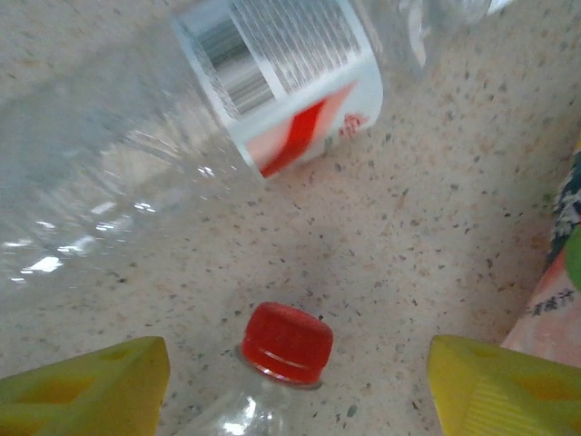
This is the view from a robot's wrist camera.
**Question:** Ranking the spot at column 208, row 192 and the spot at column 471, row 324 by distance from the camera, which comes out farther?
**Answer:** spot at column 471, row 324

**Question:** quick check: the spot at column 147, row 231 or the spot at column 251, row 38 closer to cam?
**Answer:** spot at column 251, row 38

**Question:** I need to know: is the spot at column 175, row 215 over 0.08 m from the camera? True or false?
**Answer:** True

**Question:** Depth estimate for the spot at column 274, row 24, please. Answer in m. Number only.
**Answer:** 0.101

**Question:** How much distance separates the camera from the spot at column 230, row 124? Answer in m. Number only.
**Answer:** 0.103

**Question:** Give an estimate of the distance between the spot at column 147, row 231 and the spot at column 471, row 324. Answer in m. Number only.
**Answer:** 0.135

